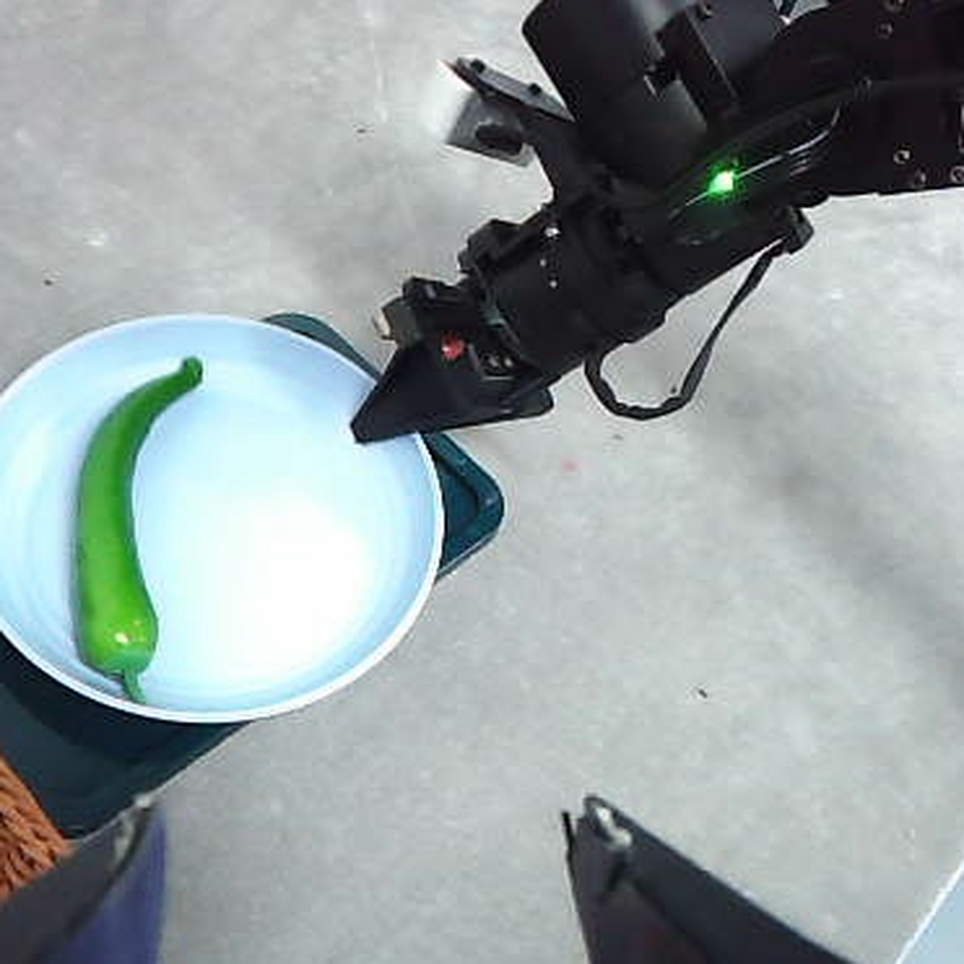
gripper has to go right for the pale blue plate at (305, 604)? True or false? false
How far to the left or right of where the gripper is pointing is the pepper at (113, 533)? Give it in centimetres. Around 11 cm to the left.
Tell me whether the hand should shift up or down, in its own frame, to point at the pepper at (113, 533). The gripper should go down.
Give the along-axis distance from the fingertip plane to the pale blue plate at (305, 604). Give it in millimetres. About 372 mm, forward only.
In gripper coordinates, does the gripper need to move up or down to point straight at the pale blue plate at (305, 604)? It's down in the gripper's frame.
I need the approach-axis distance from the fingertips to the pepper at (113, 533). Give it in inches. 14 in in the pointing direction.
